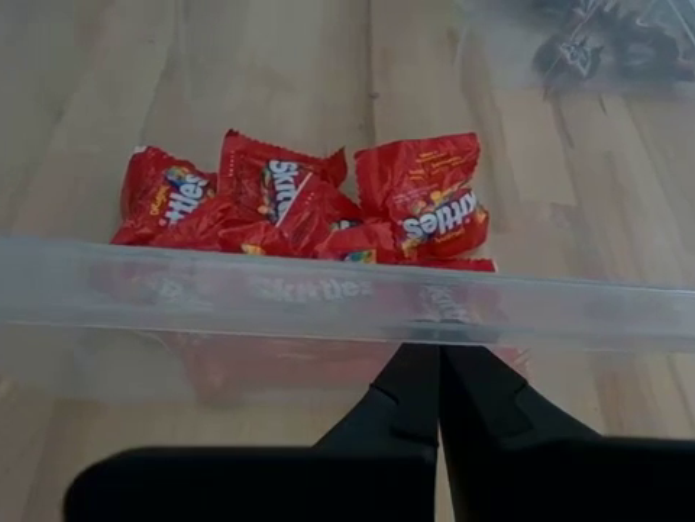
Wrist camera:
<question>How much is the distance from the surface at x=650, y=115 to the surface at x=585, y=177?
a. 1 inch b. 3 inches c. 4 inches d. 7 inches</question>
<answer>c. 4 inches</answer>
<question>Give me the range from the camera to the surface at x=255, y=121.
a. 20 inches b. 12 inches</question>
<answer>b. 12 inches</answer>
<question>The surface at x=650, y=115 — depth?
a. 14 inches b. 21 inches</question>
<answer>a. 14 inches</answer>
